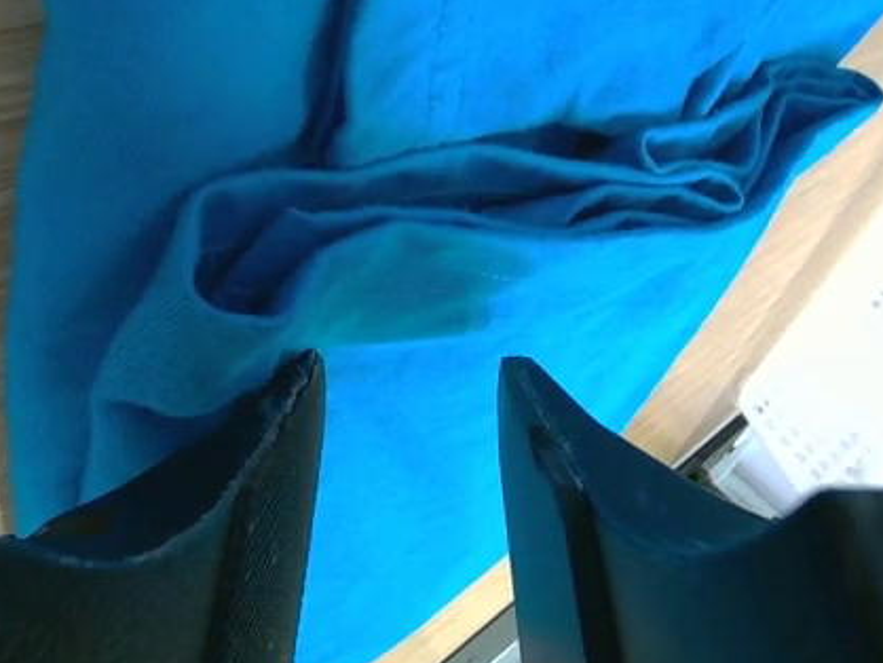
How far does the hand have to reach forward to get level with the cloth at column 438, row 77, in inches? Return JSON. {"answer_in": 0.5}
